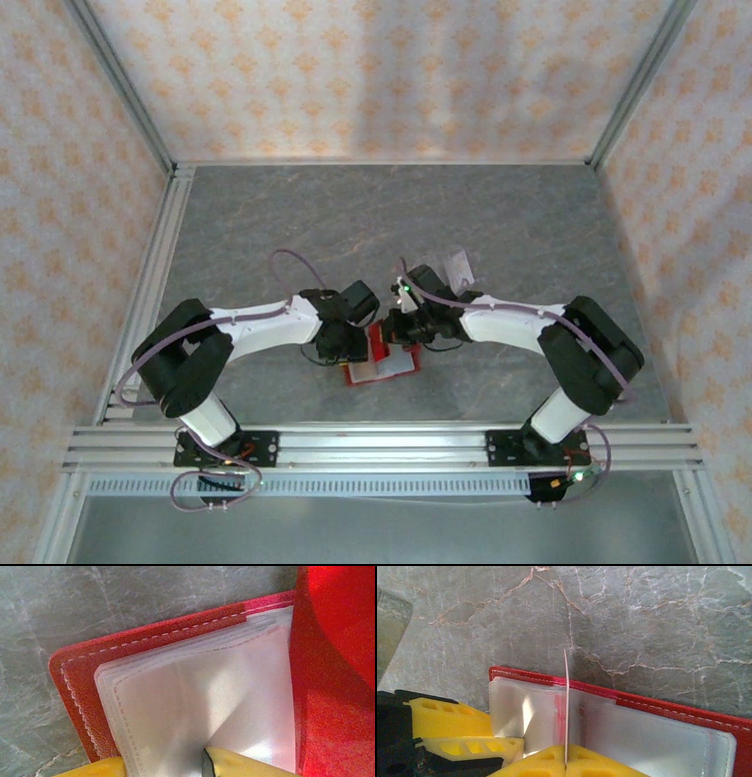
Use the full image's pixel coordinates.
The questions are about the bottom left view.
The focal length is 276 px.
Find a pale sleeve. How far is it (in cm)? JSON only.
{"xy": [206, 701], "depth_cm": 8.2}
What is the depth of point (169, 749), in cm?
8.5
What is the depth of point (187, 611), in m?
0.080
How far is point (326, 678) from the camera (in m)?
0.085
